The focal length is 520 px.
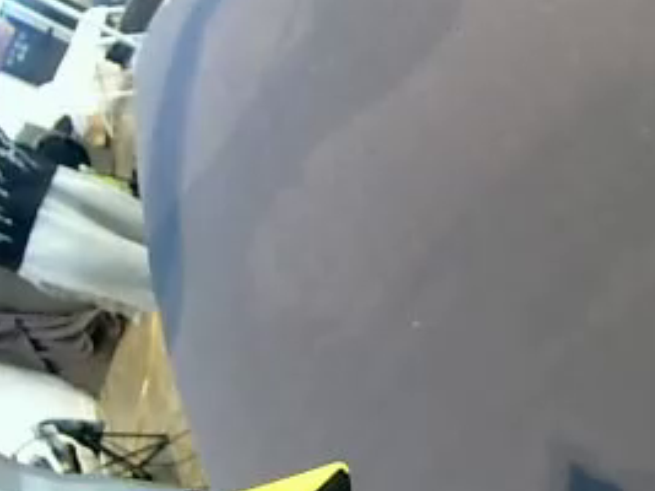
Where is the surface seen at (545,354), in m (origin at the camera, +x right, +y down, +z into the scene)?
(0.093, 0.048, 0.204)

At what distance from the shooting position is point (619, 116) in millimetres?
204

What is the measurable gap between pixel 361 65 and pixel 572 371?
0.258 metres

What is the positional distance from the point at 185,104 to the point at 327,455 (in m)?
0.459

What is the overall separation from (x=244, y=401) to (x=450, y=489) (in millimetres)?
184

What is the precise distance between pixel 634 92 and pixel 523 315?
118 mm

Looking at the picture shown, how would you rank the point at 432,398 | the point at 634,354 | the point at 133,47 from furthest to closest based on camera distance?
1. the point at 133,47
2. the point at 432,398
3. the point at 634,354

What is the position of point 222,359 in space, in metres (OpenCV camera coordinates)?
(-0.087, 0.085, 0.397)

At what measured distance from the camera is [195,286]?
0.456 meters

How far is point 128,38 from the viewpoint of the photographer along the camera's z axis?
253.9 centimetres

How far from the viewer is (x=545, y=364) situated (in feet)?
0.667

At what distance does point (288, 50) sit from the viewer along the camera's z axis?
0.447 m

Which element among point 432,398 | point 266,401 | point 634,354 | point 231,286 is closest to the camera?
point 634,354

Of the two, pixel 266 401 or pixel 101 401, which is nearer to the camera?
pixel 266 401

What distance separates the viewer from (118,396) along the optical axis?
2.701m

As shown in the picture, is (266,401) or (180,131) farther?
(180,131)

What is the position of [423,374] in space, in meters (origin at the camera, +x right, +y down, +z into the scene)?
(0.047, 0.065, 0.251)

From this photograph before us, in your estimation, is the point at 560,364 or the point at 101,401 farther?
the point at 101,401

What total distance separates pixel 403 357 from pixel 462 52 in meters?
0.179

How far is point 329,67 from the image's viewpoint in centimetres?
38.6

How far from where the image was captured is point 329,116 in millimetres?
365

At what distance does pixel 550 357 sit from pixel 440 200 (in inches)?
4.14

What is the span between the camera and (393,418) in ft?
0.850
